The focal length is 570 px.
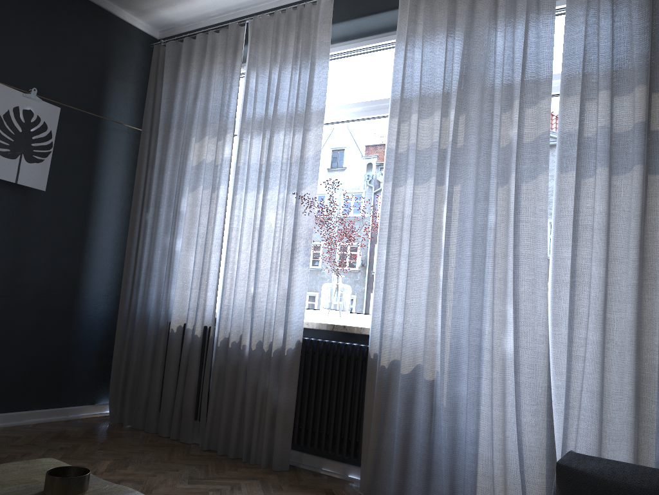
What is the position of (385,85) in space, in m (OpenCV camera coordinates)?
(0.35, -1.08, 3.62)

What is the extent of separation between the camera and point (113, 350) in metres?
4.30

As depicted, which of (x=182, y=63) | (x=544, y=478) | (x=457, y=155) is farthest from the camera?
(x=182, y=63)

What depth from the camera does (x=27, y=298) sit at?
147 inches

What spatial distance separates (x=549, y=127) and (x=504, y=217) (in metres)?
0.47

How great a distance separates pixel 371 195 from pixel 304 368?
3.73 ft

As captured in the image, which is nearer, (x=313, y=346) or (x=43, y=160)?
(x=313, y=346)

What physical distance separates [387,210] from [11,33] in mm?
2661

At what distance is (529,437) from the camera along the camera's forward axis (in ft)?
7.97

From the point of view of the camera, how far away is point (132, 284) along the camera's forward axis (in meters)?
4.07

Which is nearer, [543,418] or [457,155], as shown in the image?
[543,418]

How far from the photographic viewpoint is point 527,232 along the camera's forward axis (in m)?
2.57

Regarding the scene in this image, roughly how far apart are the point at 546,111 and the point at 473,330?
3.53 feet

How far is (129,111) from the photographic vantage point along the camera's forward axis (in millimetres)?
4371

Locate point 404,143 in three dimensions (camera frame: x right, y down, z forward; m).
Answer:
(0.39, -0.59, 2.99)

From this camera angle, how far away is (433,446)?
2716 millimetres

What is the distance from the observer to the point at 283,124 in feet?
11.6

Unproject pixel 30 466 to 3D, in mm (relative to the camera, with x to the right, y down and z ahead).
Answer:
(-577, 404, 1102)

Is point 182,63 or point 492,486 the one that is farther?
point 182,63

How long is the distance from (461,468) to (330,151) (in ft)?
6.93

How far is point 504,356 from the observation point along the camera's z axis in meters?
2.57

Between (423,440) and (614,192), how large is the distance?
140 centimetres

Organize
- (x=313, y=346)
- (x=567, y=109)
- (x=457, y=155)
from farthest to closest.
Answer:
(x=313, y=346) → (x=457, y=155) → (x=567, y=109)
